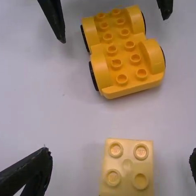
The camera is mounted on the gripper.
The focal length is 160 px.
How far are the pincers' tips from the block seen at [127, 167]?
0.8 cm

